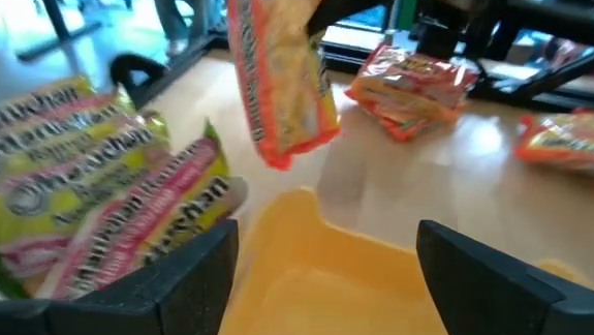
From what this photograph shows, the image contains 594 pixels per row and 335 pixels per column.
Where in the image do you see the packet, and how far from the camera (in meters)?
(283,79), 0.230 meters

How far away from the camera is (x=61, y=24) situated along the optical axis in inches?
97.09

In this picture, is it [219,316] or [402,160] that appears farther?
[402,160]

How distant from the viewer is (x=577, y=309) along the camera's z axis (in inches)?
2.13

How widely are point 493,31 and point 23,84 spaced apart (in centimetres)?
240.6

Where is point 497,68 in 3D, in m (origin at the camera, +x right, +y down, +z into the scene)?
(0.344, -0.169, 0.575)

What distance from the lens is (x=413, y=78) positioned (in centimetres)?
41.8

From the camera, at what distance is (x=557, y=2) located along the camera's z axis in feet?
2.555

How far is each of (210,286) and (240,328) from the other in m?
0.149

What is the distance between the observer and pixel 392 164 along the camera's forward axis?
383 mm

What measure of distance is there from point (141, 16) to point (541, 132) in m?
3.310

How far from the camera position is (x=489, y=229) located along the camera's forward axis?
1.057ft

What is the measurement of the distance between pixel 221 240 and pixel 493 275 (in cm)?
6.4

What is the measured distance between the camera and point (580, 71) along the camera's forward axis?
18.21 inches

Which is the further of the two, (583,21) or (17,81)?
(17,81)

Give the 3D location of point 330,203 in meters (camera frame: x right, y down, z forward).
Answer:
(0.033, 0.035, 0.330)

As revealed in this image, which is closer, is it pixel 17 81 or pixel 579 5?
pixel 579 5

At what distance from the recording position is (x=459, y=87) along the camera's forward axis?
16.57 inches
